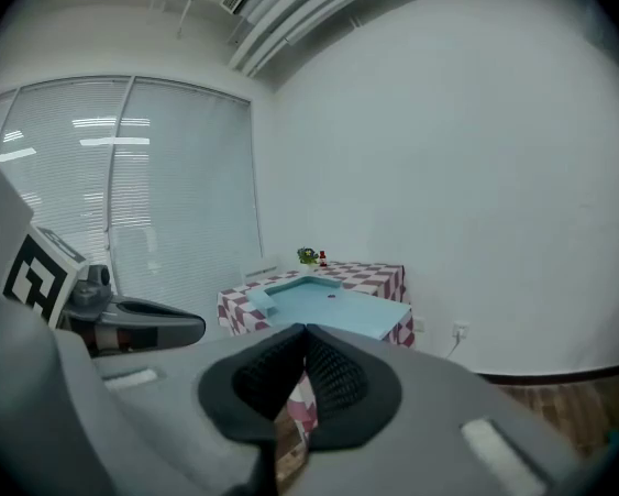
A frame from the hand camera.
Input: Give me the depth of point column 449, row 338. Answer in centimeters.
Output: 72.4cm.
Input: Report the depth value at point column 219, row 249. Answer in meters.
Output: 1.138m.
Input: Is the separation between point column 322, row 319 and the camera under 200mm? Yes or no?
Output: No.
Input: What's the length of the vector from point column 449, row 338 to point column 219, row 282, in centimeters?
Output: 154.3cm.
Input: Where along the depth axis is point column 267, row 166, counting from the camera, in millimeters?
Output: 1436mm.
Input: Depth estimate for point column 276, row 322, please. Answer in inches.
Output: 17.2in.
